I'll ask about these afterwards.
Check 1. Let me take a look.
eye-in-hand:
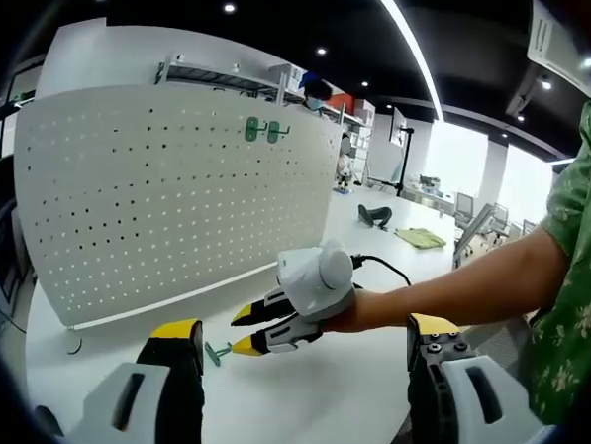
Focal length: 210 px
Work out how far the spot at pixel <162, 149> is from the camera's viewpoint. 24.4 centimeters.
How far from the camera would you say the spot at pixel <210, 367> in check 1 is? 23.3 centimeters.
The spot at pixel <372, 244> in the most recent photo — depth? 72.6 centimeters.
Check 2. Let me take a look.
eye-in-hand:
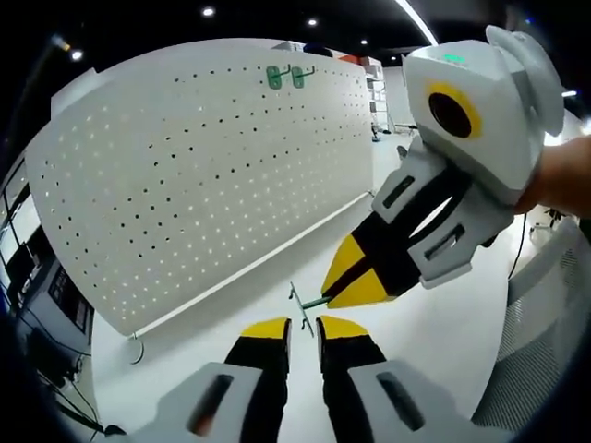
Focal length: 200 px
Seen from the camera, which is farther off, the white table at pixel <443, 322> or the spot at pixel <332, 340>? The white table at pixel <443, 322>.
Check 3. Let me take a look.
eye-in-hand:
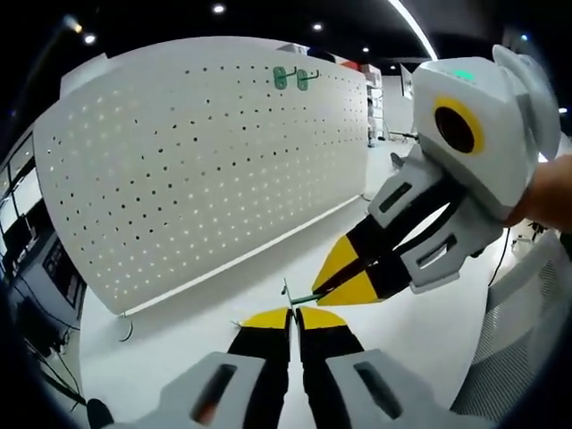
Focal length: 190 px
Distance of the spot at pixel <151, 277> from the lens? 23.7 centimeters.
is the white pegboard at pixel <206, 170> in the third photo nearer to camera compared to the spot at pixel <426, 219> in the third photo Yes.
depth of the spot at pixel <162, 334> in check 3 20.0 centimeters.
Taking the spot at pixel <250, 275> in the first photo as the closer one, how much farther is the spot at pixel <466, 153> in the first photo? 338.7 centimeters.
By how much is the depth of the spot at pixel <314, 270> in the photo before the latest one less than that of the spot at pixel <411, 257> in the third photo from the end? 33.6 centimeters.
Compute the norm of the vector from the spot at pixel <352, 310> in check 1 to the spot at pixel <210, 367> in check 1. 22.0 centimeters.
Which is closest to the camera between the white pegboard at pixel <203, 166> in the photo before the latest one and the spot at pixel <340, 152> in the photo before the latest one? The white pegboard at pixel <203, 166> in the photo before the latest one.
